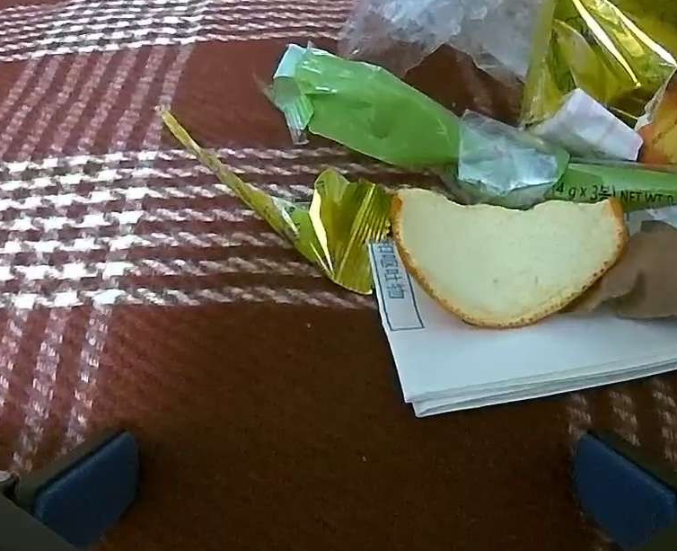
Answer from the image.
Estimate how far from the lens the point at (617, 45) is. 0.185 meters
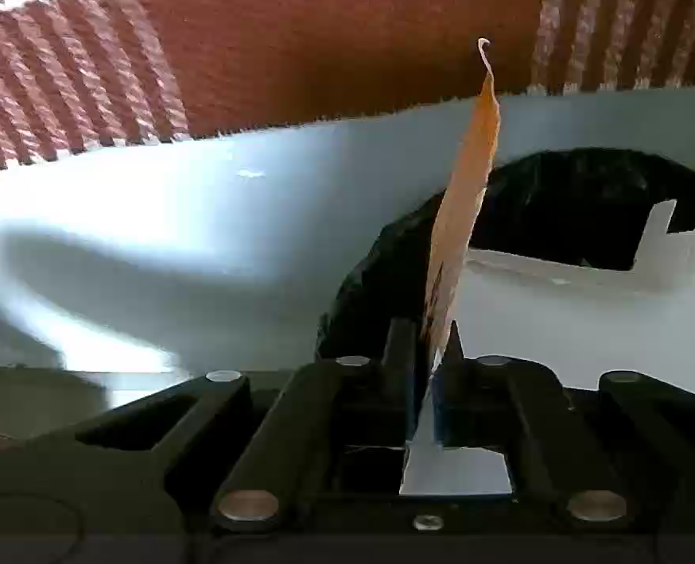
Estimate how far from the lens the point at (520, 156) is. 0.307 meters
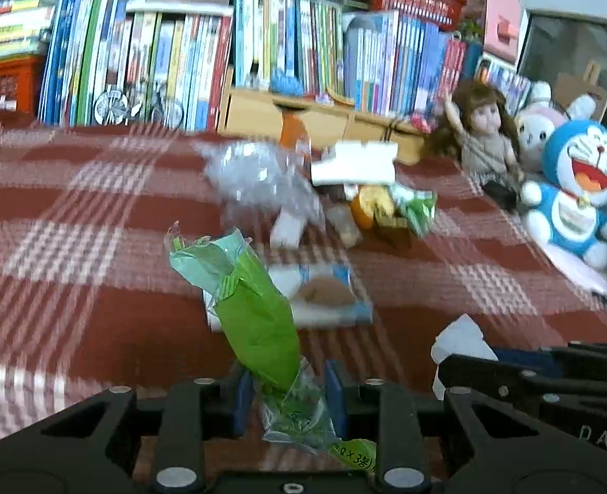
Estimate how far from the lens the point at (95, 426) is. 0.075 meters
